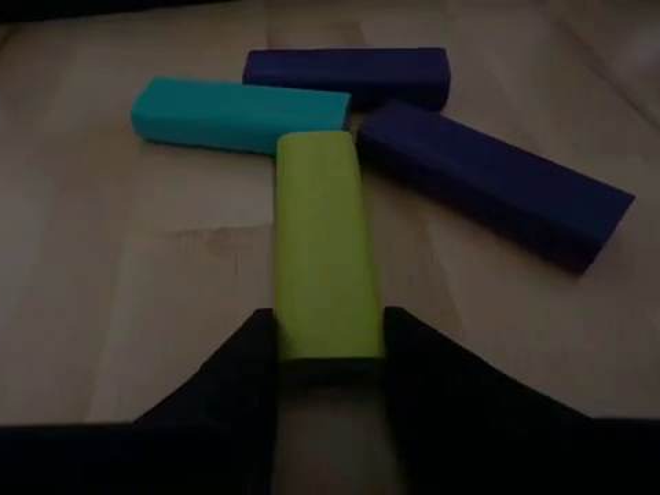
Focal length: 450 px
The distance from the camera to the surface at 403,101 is 16.4 cm.
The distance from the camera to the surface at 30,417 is 9.7 cm.
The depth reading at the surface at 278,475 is 9.1 cm.
